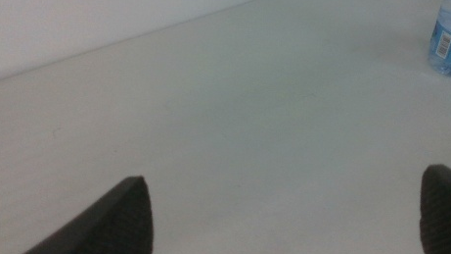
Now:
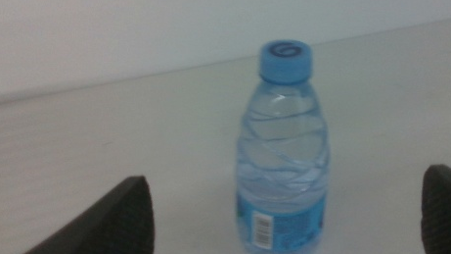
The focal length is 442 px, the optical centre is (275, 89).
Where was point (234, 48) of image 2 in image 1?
[172, 16]
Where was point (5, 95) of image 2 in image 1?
out of view
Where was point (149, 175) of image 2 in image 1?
[102, 160]
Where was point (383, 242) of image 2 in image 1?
[311, 198]
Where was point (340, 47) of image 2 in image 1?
[276, 3]
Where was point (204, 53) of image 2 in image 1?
[143, 25]
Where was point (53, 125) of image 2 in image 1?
[4, 120]
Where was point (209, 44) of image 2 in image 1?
[147, 16]
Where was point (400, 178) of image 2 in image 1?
[328, 137]
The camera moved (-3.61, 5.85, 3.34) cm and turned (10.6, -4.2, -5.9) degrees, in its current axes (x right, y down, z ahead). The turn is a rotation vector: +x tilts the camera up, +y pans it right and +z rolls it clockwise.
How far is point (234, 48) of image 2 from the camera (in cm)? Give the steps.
In image 1: (172, 16)
Lens distortion: small
Corrected for the turn = (172, 16) rotated by (-10.6, 4.2, 5.9) degrees = (211, 91)
Disparity in y = 91 - 48 = 43 px
Pixels from centre = 91 - 89 = 2 px
Depth = (focal length × move down - pixels from centre × move ahead) / disparity = (442 × 5.85 - 2 × 3.34) / 43 = (2585.7 - 6.68) / 43 = 2579.02 / 43 = 60.0 cm
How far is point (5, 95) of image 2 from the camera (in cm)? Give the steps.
In image 1: out of view, so can't triangulate
Depth by eye ≈ 51.4 cm
